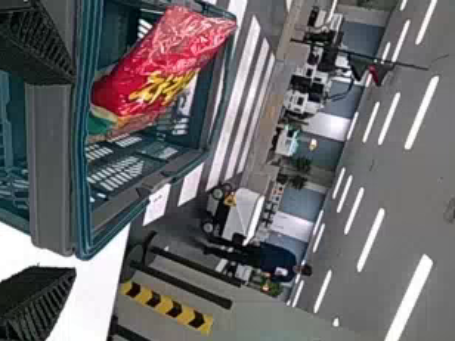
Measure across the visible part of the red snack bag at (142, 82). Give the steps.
True size: about 16.9 cm
Endpoints: (94, 133), (206, 18)
Apparent size = sqrt((206 - 94)^2 + (133 - 18)^2) = 161 px
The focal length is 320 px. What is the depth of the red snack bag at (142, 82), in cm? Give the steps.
Distance = focal length * true size / apparent size = 320 * 16.9 / 161 = 33.6 cm
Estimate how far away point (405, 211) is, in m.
4.73
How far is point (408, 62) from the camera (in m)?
7.45
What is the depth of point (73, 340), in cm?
60.4
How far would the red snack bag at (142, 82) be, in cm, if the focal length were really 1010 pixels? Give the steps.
Distance = focal length * true size / apparent size = 1010 * 16.9 / 161 = 106.0 cm
